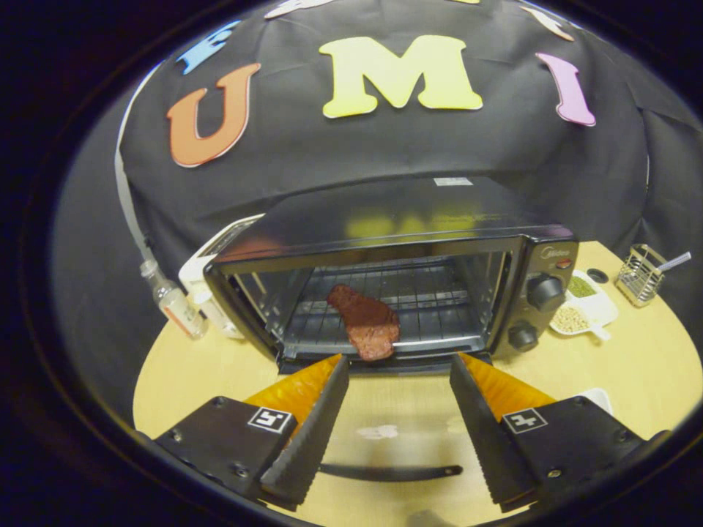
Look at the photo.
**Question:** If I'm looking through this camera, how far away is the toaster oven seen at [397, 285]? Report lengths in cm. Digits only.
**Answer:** 33.9

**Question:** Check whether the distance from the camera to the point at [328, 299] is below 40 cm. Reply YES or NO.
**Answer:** YES.

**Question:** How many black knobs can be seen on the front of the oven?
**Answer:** two knobs

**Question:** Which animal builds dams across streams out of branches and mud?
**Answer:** the beaver

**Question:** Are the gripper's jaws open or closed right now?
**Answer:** The jaws are open, with a wide gap between them.

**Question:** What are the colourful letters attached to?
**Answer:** They're on the black cloth hanging behind the table.

